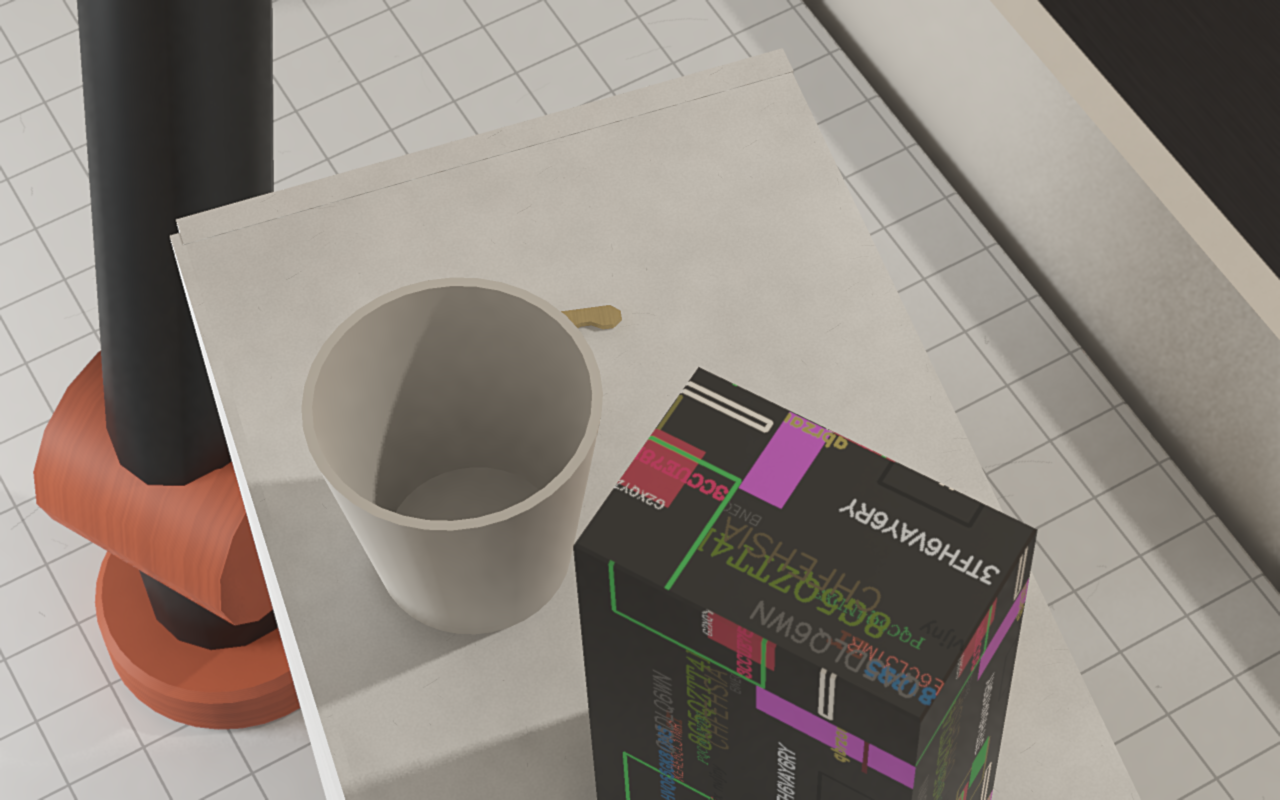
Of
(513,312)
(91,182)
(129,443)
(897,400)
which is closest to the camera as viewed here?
(513,312)

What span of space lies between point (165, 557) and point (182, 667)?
0.364ft

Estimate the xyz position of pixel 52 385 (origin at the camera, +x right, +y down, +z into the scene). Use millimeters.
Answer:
(-304, -8, 1490)

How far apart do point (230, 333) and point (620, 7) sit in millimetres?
739

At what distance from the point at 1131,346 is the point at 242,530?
48.0 centimetres

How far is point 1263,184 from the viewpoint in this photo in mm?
2390

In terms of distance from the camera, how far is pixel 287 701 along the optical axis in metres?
1.367

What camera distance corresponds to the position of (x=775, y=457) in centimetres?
69.4

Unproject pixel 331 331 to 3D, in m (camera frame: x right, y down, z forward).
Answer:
(-0.098, -0.022, 0.917)

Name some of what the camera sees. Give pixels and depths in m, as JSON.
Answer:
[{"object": "cup", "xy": [458, 445], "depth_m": 0.875}]

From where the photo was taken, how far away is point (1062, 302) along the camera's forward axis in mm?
1512

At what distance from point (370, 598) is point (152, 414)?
0.383m

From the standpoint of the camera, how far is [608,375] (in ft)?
2.969

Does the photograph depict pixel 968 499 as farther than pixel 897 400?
No

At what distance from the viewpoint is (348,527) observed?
2.878ft

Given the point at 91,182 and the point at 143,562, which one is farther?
the point at 143,562

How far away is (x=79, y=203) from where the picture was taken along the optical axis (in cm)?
155.4

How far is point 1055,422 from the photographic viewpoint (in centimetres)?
146.0
